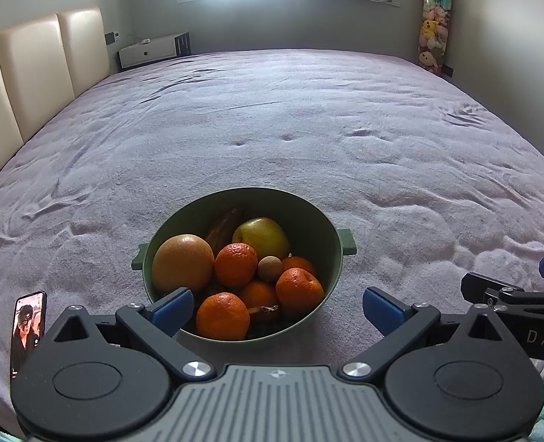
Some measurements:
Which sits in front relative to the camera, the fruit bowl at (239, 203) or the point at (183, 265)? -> Of the fruit bowl at (239, 203) and the point at (183, 265), the camera is closer to the point at (183, 265).
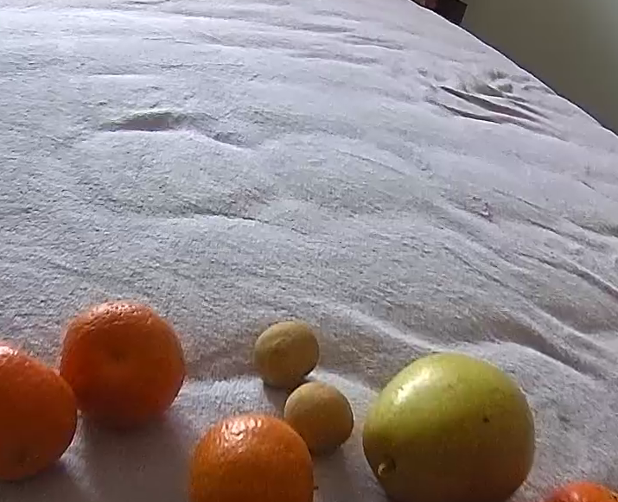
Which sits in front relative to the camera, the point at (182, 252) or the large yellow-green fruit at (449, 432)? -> Of the point at (182, 252) and the large yellow-green fruit at (449, 432), the camera is closer to the large yellow-green fruit at (449, 432).
